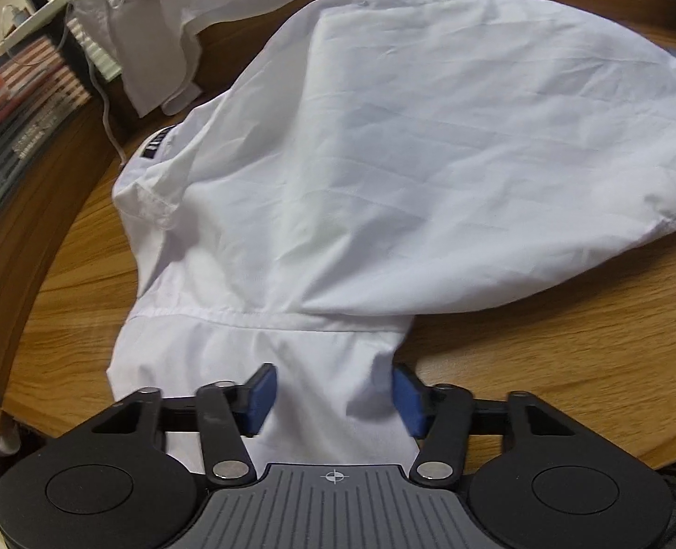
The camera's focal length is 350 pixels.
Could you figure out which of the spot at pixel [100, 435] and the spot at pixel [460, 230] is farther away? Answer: The spot at pixel [460, 230]
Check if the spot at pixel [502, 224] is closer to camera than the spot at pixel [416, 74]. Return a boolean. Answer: True
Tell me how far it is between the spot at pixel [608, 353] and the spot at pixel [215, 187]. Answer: Around 239 mm
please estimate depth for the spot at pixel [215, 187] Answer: Around 203 mm
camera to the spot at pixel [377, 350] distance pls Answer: Around 145 mm
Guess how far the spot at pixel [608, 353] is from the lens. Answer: Around 125 mm
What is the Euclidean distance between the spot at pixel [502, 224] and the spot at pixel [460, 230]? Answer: Around 22 mm
